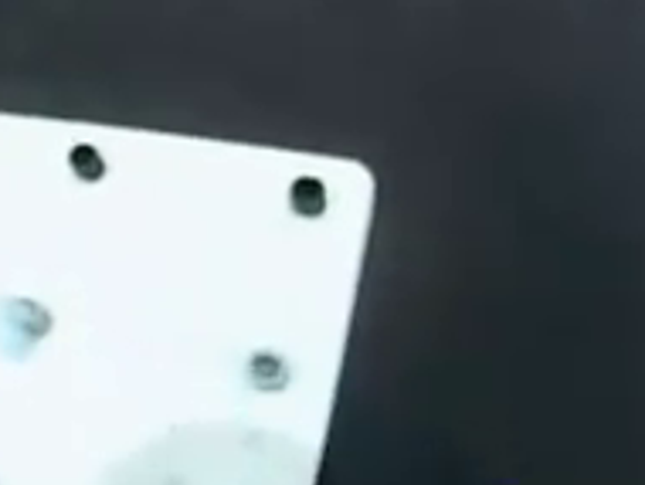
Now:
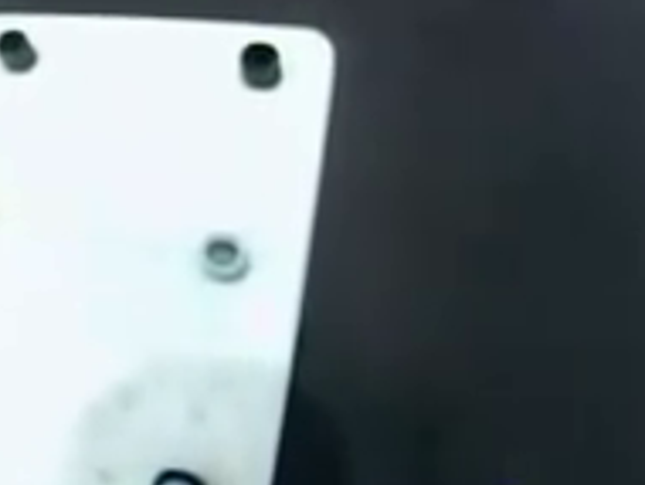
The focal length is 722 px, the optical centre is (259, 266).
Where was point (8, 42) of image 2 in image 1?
[80, 154]
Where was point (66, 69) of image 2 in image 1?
[132, 185]
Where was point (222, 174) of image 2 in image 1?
[268, 292]
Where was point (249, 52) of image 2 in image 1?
[298, 184]
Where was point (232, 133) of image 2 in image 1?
[279, 256]
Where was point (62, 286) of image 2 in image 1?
[123, 382]
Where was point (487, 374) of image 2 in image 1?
[489, 478]
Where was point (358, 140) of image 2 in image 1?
[390, 264]
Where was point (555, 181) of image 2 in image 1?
[562, 307]
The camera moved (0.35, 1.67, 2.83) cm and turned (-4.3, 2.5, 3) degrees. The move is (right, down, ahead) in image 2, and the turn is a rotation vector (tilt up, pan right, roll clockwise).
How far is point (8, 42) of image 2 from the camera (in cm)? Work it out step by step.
Same point in image 1: (80, 154)
Lens distortion: too large to triangulate
Depth by eye ≈ 21.5 cm
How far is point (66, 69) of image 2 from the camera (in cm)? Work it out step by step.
Same point in image 1: (132, 185)
Lens distortion: too large to triangulate
Depth by eye ≈ 21.7 cm
